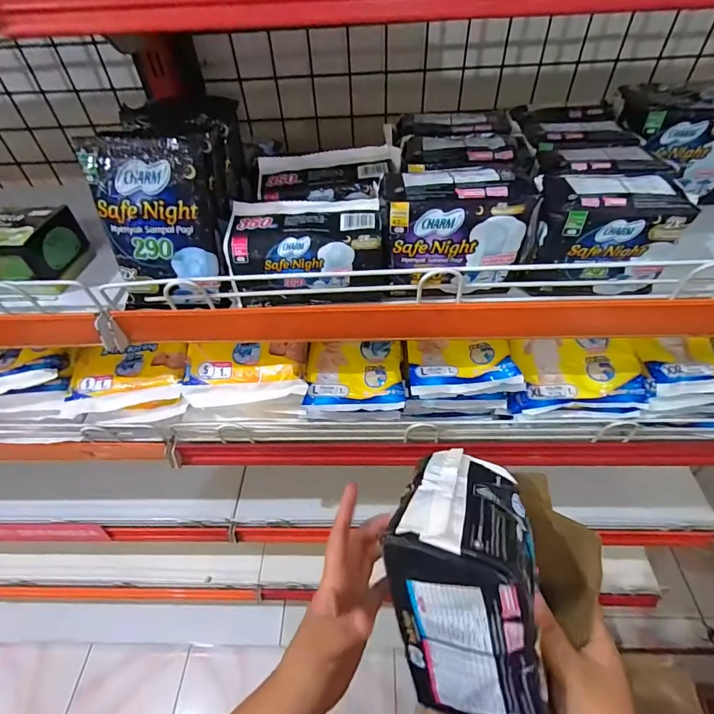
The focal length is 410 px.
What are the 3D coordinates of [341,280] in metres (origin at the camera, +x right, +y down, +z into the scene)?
(-0.015, -0.071, 0.378)

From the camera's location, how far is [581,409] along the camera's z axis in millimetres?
488

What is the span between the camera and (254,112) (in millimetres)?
579

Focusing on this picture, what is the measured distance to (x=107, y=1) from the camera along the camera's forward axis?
35.9 centimetres

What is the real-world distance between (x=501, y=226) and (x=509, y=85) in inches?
14.37

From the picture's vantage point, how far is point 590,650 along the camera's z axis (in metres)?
0.294

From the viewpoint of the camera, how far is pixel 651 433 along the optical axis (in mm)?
496

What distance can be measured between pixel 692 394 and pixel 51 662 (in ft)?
5.400

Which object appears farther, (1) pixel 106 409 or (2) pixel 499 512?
(1) pixel 106 409

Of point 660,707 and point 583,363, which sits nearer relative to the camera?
point 583,363

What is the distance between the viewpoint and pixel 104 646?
1.182 metres

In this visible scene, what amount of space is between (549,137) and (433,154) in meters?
0.135

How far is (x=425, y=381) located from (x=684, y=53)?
0.557 metres

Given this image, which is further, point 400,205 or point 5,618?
point 5,618

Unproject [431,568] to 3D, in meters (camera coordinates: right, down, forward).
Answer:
(0.047, 0.134, 0.260)

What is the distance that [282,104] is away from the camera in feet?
1.875

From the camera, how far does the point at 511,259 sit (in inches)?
14.45

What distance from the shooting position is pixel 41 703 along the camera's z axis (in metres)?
1.121

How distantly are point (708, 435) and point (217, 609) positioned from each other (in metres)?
1.281

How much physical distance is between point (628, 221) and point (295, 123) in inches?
18.31

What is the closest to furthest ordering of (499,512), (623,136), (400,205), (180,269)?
(499,512) → (400,205) → (180,269) → (623,136)

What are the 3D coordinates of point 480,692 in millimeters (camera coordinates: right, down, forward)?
(78, 212, 259)

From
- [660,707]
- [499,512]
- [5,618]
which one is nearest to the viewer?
[499,512]
